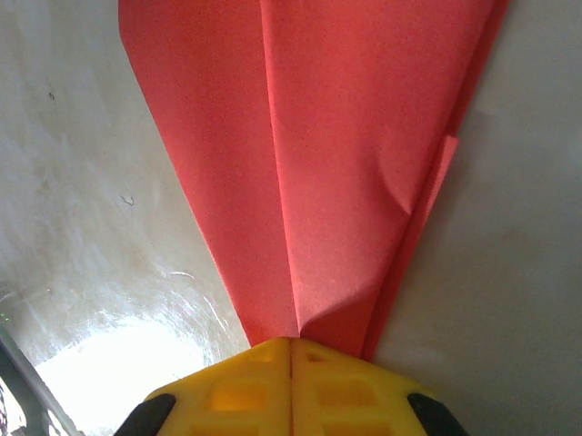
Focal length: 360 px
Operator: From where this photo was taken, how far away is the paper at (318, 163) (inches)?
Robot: Depth: 2.9 in.
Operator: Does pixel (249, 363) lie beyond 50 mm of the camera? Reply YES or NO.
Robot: YES.
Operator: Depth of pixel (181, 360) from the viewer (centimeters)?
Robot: Estimated at 12.8 cm.
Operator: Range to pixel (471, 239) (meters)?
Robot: Close to 0.062 m.
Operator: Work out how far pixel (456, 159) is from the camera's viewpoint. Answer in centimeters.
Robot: That's 6.1 cm.
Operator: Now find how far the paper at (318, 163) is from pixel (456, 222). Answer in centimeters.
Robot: roughly 2.9 cm
